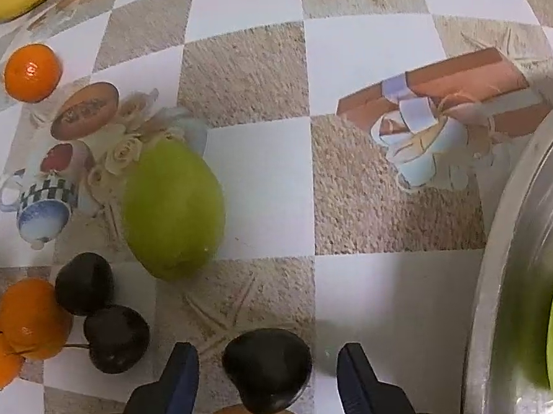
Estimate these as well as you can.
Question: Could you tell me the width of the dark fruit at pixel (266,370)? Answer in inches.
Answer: Maybe 1.1 inches.

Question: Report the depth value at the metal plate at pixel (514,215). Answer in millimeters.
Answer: 95 millimeters.

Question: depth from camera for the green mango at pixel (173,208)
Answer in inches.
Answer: 4.8 inches or so.

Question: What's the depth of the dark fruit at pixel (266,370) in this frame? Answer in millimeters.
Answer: I'd say 115 millimeters.

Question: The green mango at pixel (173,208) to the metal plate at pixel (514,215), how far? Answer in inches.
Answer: Approximately 4.3 inches.

